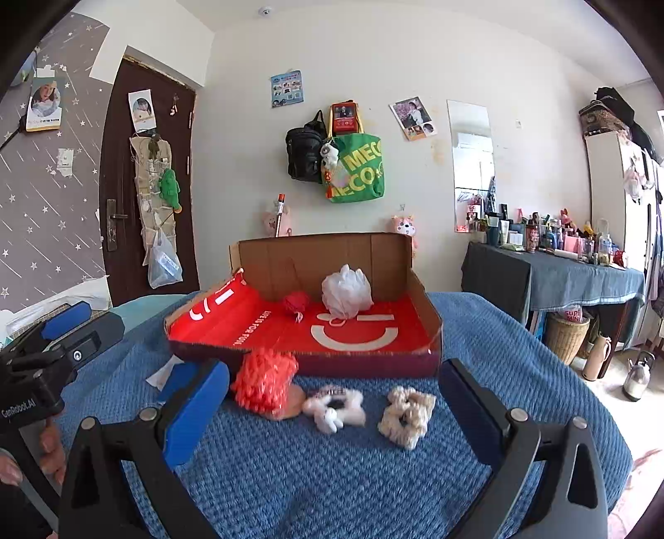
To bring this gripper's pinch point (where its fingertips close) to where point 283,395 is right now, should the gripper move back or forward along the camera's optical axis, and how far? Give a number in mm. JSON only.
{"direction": "forward", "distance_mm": 69}

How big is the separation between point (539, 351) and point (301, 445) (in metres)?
0.346

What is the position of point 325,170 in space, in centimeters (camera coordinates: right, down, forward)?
(-3.9, -61.5, 123.4)

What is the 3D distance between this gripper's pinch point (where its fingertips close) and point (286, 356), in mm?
117

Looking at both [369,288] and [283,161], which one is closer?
[369,288]

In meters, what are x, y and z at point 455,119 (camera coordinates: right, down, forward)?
(0.758, -1.046, 1.185)

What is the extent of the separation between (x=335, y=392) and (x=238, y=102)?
1836 mm

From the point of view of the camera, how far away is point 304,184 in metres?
1.418

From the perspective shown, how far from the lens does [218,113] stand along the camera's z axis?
133.2 cm

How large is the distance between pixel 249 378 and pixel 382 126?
5.014 feet

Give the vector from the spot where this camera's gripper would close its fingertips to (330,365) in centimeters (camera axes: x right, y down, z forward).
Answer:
(-0.4, 4.8, 13.9)

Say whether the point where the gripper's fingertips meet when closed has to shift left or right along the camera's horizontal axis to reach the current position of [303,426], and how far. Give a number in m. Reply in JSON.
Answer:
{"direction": "left", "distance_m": 0.028}

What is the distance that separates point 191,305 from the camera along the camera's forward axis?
0.361 meters

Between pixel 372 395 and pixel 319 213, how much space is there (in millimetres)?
1334

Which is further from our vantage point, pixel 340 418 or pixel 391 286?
pixel 391 286

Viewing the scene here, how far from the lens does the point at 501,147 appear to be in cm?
118.8

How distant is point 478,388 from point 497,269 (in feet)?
3.937

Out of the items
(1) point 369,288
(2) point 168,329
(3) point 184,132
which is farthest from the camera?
(3) point 184,132

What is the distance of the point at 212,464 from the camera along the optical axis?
0.156 metres

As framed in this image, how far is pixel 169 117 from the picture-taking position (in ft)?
3.633

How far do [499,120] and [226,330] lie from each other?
1.879 meters

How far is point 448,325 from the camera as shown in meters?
0.390

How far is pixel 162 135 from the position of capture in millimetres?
1106

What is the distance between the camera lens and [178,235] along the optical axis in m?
1.416

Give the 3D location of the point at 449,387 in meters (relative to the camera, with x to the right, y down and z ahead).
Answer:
(0.047, 0.040, 0.089)

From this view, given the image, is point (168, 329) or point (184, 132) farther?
point (184, 132)

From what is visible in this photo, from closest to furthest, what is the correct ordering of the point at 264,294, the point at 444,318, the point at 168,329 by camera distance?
the point at 168,329 → the point at 444,318 → the point at 264,294
